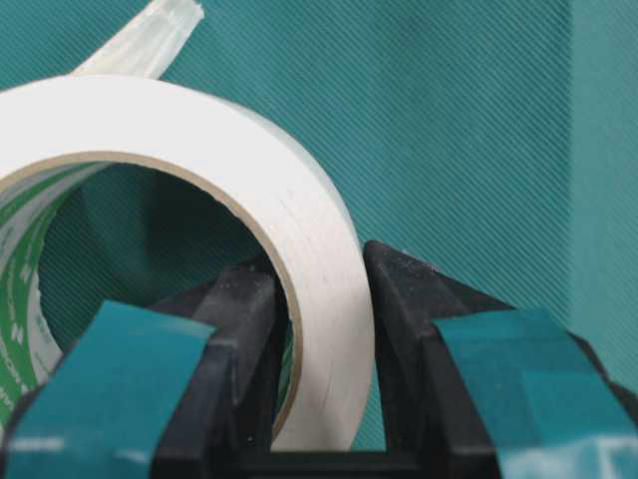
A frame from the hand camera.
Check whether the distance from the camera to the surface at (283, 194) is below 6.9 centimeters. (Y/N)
N
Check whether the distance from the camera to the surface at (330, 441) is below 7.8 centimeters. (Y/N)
N
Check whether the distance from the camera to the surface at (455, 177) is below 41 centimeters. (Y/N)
Y
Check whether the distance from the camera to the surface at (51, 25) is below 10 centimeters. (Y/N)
N
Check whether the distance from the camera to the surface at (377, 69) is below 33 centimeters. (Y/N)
Y
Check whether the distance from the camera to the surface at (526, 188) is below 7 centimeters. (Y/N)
N
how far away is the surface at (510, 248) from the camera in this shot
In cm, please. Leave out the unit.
17.5
